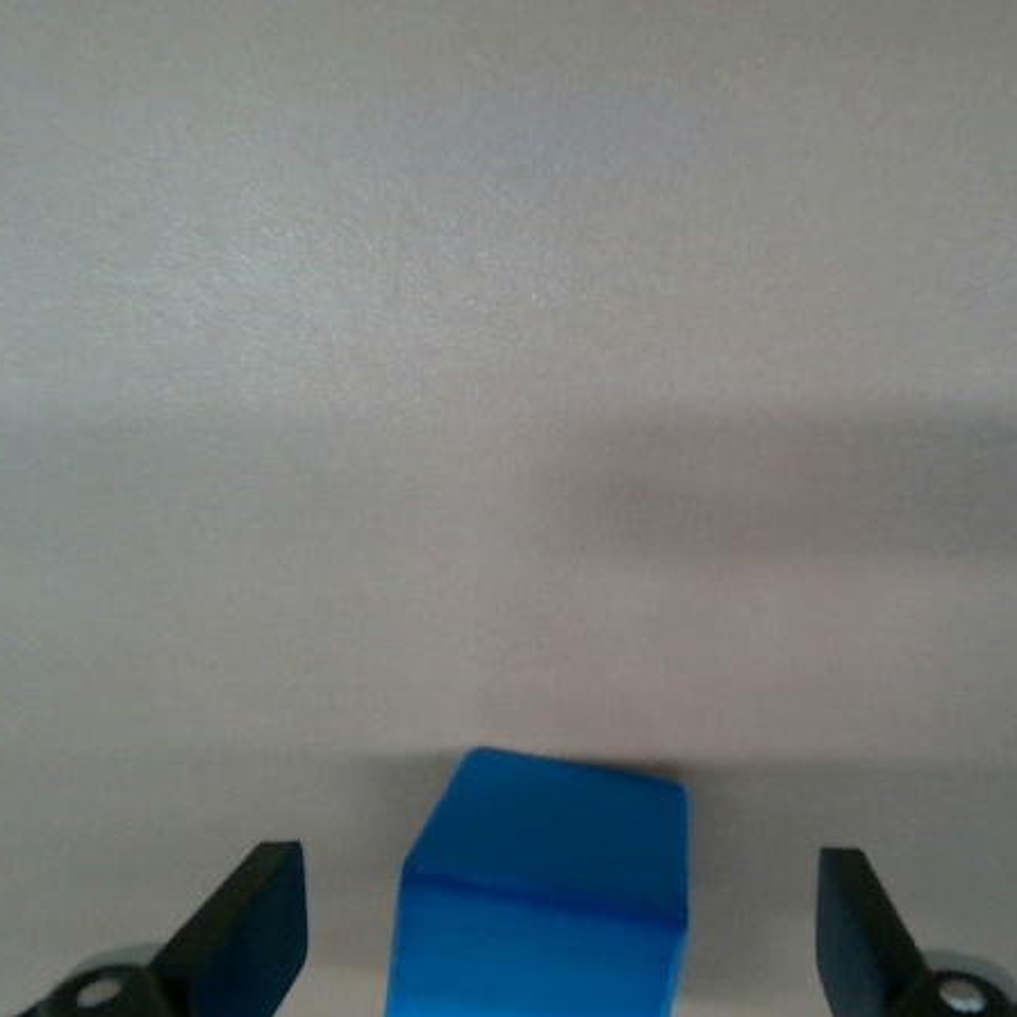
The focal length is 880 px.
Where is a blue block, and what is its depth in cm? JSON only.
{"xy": [544, 877], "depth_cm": 14.9}
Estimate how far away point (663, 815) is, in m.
0.18
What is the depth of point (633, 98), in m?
0.16
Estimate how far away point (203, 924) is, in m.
0.12
